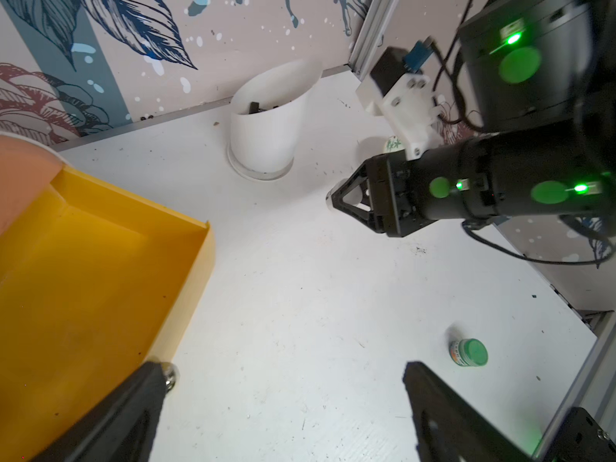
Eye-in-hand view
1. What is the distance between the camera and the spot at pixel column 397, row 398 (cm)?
roughly 36.3 cm
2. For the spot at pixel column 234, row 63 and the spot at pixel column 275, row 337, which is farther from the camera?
the spot at pixel column 234, row 63
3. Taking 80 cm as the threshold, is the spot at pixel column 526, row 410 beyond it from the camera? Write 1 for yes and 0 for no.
0
